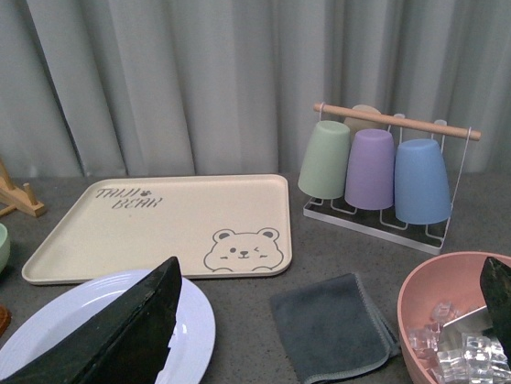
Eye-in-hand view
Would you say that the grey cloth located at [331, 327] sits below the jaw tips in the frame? Yes.
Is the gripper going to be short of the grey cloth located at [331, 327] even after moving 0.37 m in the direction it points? No.
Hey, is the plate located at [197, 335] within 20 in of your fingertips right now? Yes.
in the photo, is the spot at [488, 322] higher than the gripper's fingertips No.
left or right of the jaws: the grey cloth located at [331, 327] Pretty sure it's right.
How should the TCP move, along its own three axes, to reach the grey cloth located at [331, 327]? The gripper should go 0.036 m right, 0.288 m down and 0.208 m forward.
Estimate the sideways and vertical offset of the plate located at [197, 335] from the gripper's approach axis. The alignment correction needed for the plate located at [197, 335] in the gripper's own frame is 0.113 m left and 0.270 m down.
